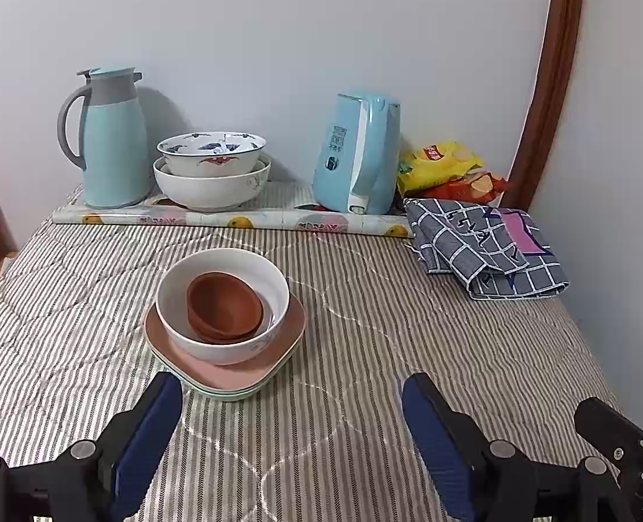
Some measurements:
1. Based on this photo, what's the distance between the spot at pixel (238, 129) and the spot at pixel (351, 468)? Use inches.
23.2 in
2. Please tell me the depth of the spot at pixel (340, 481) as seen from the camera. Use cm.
25.6 cm
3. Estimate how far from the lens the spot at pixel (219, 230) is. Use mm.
520 mm
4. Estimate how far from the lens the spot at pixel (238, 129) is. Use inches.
24.8 in
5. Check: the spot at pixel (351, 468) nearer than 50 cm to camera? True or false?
true
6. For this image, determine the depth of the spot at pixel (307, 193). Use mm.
661 mm
